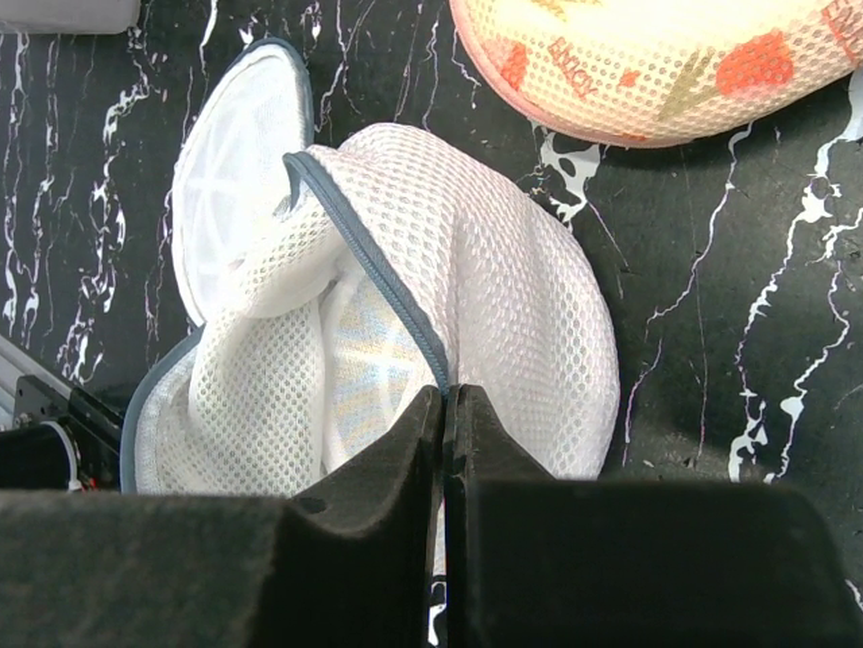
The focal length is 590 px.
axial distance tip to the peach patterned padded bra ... 9 centimeters
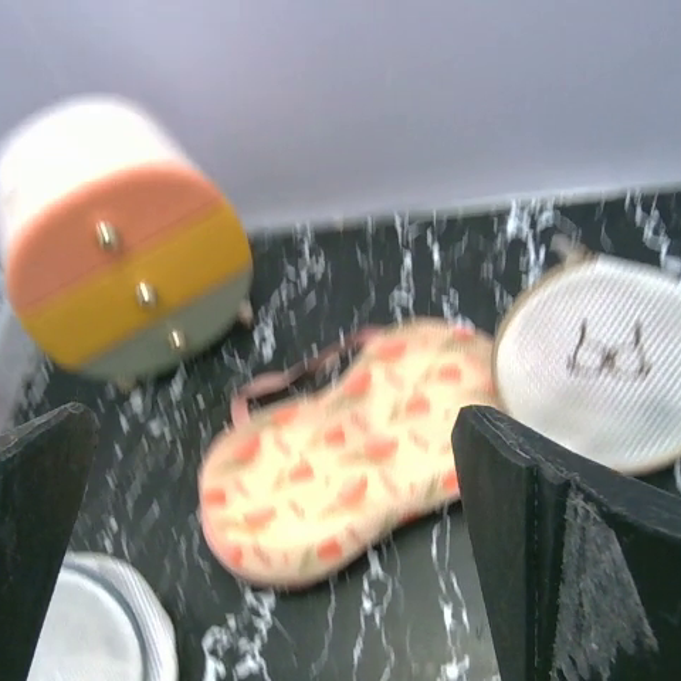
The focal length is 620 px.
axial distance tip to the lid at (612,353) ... 19 centimeters
